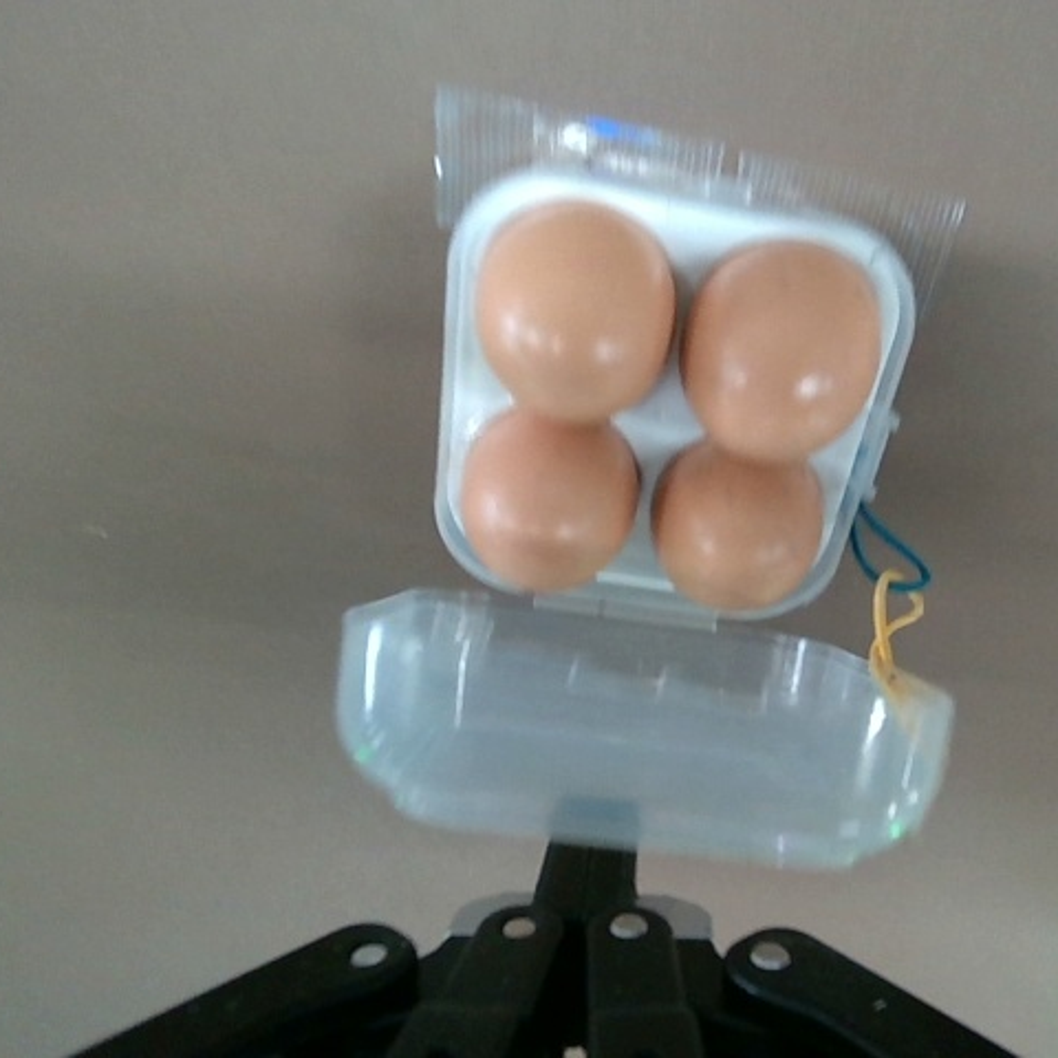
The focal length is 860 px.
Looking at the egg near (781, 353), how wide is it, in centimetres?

4.2

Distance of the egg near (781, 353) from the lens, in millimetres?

177

